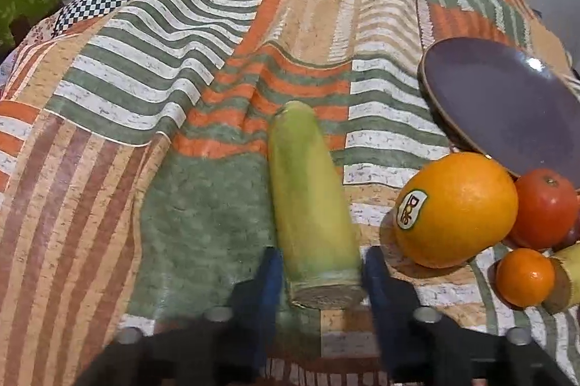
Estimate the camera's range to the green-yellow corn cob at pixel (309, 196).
Approximately 136 mm

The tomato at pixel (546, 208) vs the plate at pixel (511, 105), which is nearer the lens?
The tomato

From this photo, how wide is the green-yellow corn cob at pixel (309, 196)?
Approximately 34 mm

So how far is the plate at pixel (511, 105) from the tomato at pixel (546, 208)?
Approximately 147 mm

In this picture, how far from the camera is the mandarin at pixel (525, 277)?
Approximately 126 mm

